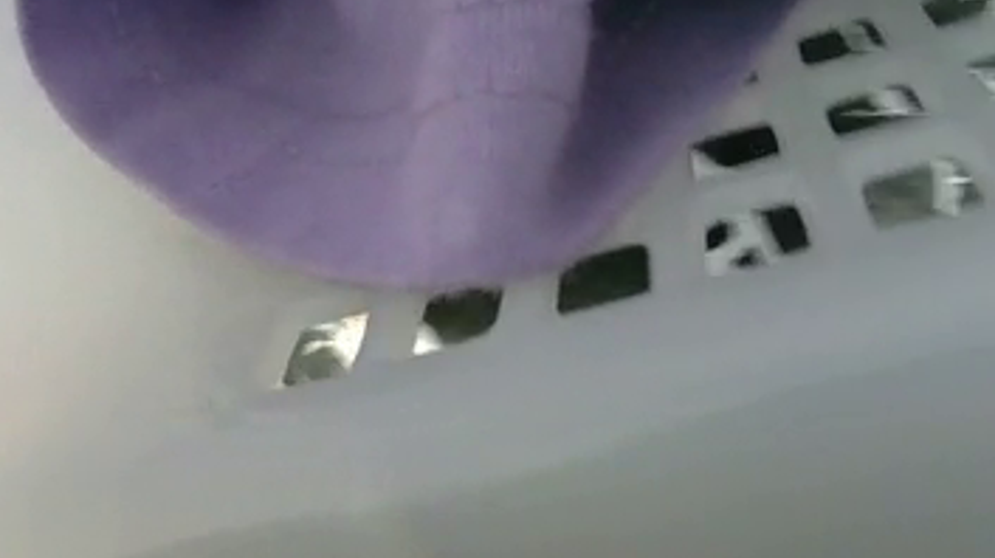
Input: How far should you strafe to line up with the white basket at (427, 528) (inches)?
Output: 0.1 inches to the left
